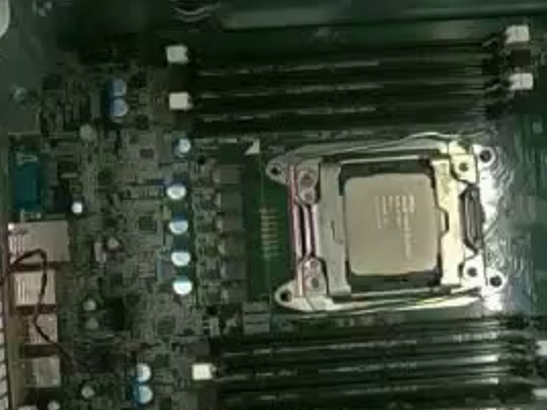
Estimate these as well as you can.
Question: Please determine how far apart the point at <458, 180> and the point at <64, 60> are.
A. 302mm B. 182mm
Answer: B.

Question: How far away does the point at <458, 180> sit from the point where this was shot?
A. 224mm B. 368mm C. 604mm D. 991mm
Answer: B.

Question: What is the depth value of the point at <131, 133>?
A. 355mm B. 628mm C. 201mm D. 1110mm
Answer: A.

